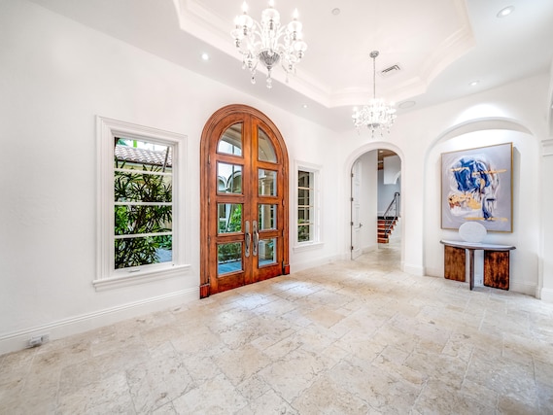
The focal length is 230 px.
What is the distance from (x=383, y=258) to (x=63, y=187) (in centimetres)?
713

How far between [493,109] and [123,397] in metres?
6.34

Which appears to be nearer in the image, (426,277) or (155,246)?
(155,246)

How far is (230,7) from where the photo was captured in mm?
2903

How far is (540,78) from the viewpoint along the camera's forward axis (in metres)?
3.40

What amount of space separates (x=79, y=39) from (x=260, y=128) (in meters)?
2.70

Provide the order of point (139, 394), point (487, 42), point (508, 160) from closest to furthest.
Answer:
point (139, 394) → point (487, 42) → point (508, 160)

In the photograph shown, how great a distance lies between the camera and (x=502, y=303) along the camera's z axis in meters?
3.29

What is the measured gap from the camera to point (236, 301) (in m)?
3.59

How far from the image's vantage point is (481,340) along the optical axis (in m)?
2.36

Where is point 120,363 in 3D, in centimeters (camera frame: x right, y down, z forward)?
(-144, 145, 222)

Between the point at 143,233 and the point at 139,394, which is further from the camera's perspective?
the point at 143,233

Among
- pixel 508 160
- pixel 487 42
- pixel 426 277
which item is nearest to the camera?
pixel 487 42

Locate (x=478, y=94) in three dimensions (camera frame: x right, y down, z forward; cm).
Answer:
(379, -211, 404)

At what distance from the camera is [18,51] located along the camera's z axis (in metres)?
2.53

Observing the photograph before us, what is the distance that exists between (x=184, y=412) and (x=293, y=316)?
5.46 feet

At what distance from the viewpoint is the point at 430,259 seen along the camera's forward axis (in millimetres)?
4817

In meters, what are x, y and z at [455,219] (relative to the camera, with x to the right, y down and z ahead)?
(3.67, 0.24, 4.44)

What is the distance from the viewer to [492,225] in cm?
402

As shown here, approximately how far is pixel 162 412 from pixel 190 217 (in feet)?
8.00

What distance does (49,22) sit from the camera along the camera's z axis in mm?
2676

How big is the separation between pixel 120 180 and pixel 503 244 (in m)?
6.40
